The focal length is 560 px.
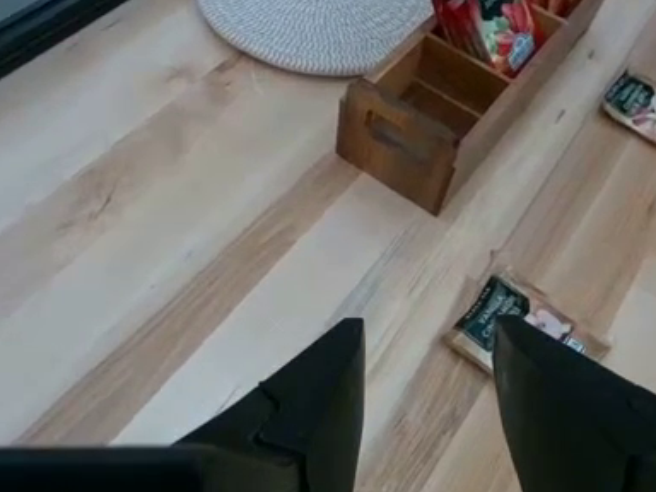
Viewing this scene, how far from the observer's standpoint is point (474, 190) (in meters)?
0.346

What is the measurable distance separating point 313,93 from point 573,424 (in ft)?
1.116

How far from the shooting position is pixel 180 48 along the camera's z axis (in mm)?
395

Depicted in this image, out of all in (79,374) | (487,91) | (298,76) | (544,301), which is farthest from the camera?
(298,76)

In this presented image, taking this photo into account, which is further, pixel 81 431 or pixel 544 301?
pixel 544 301

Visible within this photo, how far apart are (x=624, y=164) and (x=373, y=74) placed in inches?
7.35

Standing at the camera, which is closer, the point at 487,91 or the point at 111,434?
the point at 111,434

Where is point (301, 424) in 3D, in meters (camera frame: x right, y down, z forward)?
(-0.003, 0.021, 0.065)

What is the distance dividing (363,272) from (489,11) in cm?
18.1

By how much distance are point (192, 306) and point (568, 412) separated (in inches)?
10.00

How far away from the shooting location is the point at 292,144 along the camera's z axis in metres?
0.358

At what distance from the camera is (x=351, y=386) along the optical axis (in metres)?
0.084

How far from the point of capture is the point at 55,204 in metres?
0.330

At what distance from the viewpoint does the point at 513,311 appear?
300 millimetres

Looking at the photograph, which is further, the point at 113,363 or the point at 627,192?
the point at 627,192

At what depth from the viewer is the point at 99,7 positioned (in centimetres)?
40.4

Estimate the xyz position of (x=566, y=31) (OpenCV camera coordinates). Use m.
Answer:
(0.162, -0.146, 0.361)

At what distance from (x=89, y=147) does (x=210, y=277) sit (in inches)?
4.65

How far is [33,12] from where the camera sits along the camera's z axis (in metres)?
0.382

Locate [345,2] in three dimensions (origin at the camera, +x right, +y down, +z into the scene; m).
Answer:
(0.014, -0.184, 0.419)

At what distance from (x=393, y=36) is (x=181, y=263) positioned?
22.6 cm

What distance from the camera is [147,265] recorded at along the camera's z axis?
0.312m

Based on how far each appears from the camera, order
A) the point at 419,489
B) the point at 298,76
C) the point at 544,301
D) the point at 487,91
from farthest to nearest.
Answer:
1. the point at 298,76
2. the point at 487,91
3. the point at 544,301
4. the point at 419,489
